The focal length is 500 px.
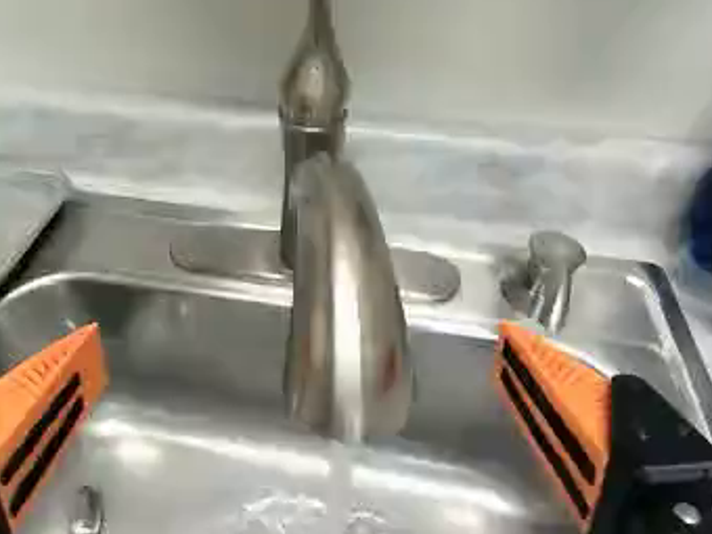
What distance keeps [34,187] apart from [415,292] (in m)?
0.390

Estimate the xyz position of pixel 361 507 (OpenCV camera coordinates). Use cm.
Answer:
(0.2, 23.8, 52.4)

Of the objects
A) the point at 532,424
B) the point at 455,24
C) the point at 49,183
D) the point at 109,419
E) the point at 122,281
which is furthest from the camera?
the point at 109,419

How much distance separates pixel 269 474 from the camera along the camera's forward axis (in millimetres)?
533

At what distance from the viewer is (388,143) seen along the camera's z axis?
449mm

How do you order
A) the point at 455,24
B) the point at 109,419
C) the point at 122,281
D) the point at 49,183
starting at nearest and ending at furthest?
the point at 455,24 → the point at 122,281 → the point at 49,183 → the point at 109,419

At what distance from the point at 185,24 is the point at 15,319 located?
296mm

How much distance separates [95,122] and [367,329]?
40.4 centimetres

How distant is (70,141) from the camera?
469 mm

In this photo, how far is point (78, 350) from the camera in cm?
15.8

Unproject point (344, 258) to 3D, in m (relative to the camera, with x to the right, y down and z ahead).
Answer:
(-0.005, -0.003, 0.193)

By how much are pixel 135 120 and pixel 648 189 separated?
0.466 meters

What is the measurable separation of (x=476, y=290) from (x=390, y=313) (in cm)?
27.8

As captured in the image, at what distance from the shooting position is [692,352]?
0.429m

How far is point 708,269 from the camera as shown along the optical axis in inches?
17.53

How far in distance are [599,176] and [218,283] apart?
0.344 meters

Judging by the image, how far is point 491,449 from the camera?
1.672 feet

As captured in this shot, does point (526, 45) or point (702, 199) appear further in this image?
point (702, 199)

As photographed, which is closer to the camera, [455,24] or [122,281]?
[455,24]

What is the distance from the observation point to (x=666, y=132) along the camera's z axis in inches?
17.55

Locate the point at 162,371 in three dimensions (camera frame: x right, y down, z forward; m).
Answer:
(-0.198, 0.107, 0.501)

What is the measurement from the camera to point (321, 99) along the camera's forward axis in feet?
1.033

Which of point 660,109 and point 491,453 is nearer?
point 660,109
